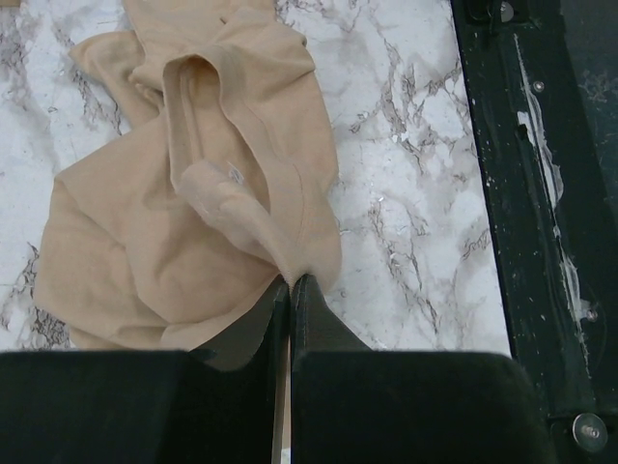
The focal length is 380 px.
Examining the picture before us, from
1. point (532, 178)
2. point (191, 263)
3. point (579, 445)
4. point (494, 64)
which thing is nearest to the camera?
point (191, 263)

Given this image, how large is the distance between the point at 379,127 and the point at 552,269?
21.6 centimetres

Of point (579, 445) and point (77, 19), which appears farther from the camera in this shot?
point (77, 19)

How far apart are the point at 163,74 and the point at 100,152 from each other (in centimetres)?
8.8

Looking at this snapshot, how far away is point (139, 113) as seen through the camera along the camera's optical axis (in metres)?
0.35

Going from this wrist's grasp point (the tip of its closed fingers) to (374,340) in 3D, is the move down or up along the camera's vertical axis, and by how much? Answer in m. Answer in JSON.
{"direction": "down", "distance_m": 0.072}

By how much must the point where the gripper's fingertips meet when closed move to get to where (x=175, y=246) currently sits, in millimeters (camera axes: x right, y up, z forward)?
(-89, 12, 116)

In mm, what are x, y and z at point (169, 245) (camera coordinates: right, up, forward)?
(-100, -6, 265)

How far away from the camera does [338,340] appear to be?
3.27 inches

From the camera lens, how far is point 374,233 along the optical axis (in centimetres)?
35.3

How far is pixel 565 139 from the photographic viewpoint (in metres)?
0.39

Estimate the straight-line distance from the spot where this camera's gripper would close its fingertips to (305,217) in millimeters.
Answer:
112

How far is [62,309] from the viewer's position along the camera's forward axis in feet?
0.94

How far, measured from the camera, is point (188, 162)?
279mm

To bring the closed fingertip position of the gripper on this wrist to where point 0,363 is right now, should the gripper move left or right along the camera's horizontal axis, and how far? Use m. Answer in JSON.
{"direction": "left", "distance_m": 0.021}

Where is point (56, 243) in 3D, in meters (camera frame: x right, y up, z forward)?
(-0.206, -0.005, 0.302)

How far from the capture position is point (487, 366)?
0.107 ft

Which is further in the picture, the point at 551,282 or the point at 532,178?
the point at 532,178

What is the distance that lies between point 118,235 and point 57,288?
0.205ft

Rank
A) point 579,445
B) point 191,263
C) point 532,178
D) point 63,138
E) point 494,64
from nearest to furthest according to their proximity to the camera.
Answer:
1. point 191,263
2. point 579,445
3. point 63,138
4. point 532,178
5. point 494,64

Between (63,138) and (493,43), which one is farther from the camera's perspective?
(493,43)

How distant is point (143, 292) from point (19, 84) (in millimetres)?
269

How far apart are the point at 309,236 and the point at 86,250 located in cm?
18.7

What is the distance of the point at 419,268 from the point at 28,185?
36.5cm

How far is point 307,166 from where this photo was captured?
0.991 ft

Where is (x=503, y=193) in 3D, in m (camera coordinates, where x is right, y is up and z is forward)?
(0.190, 0.043, 0.374)

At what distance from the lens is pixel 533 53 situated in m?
0.41
